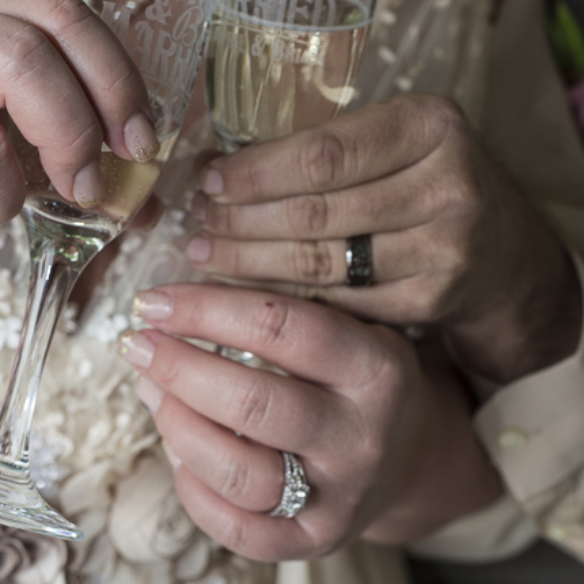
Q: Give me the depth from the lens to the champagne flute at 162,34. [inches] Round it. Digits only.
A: 14
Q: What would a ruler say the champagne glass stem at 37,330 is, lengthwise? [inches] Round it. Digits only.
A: 3
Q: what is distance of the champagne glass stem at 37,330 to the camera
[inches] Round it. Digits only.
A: 16
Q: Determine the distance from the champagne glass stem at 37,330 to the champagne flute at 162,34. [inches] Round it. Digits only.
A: 4
